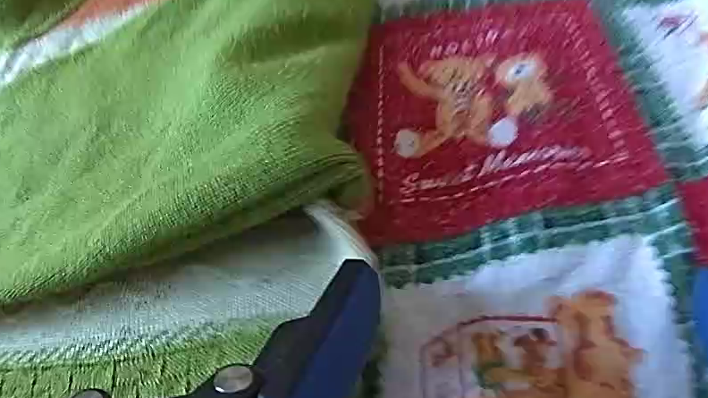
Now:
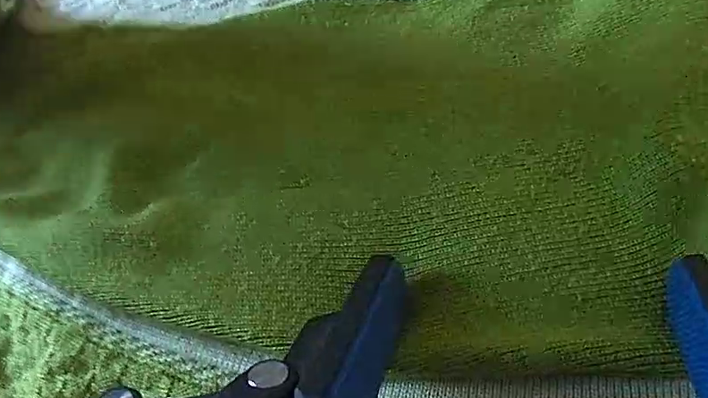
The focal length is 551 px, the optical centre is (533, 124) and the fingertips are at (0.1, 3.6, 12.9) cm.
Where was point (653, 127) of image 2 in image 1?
[222, 87]
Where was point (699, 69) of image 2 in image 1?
[264, 29]
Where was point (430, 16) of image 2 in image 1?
[107, 48]
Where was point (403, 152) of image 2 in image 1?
[88, 154]
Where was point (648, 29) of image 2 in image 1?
[242, 11]
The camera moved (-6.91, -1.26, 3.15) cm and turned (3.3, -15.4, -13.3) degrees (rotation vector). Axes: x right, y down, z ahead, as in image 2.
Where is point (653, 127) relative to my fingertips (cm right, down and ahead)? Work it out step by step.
Same point in image 1: (222, 87)
Lens distortion: too large to triangulate
Depth by eye ≈ 13.7 cm
Right of the camera = (x − centre x) × depth / focal length = (653 − 533) × 13.7 / 551 = 3.0 cm
Down from the camera = (y − centre y) × depth / focal length = (127 − 124) × 13.7 / 551 = 0.1 cm
From the fingertips = (right, down, depth) − fingertips = (3.0, 0.1, 13.7) − (0.1, 3.6, 12.9) = (2.9, -3.5, 0.8) cm
If I closed now, would that point be between the fingertips? no
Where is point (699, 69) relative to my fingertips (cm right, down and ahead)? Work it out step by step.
Same point in image 1: (264, 29)
Lens distortion: too large to triangulate
Depth by eye ≈ 14.7 cm
Right of the camera ≈ 4.6 cm
Down from the camera ≈ -1.5 cm
From the fingertips = (right, down, depth) − fingertips = (4.6, -1.5, 14.7) − (0.1, 3.6, 12.9) = (4.5, -5.1, 1.8) cm
If I closed now, would that point be between the fingertips? no
